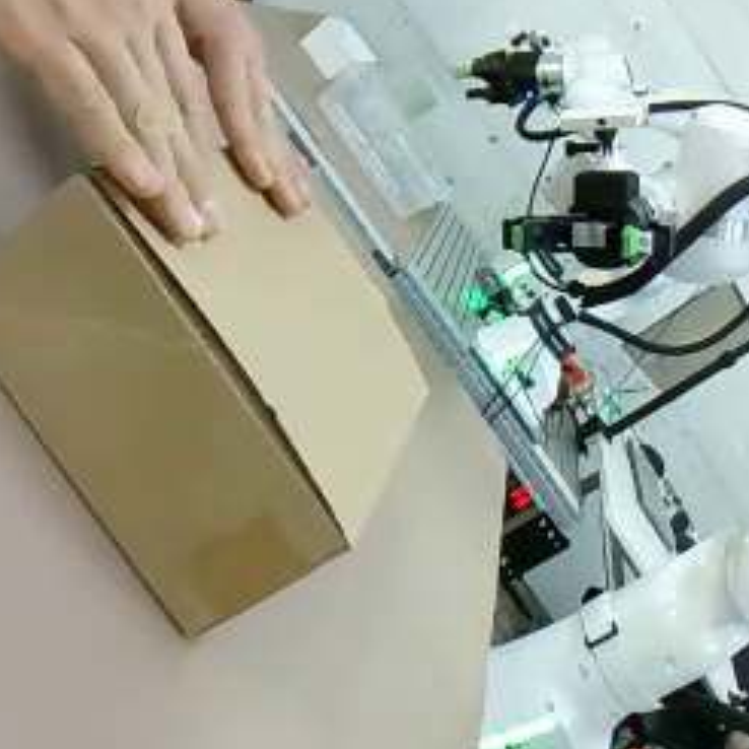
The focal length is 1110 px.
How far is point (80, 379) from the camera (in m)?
0.421
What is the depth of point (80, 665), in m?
0.399
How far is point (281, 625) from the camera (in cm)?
54.3
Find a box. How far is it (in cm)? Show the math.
Location: (223, 391)
Endpoints: (77, 180), (344, 547)
Size in the image = √((344 - 77)² + (547 - 180)²) = 454 px
Physical size ≈ 17.3 cm
Depth = focal length × physical size / size in the image = 1110 × 17.3 / 454 = 42.3 cm
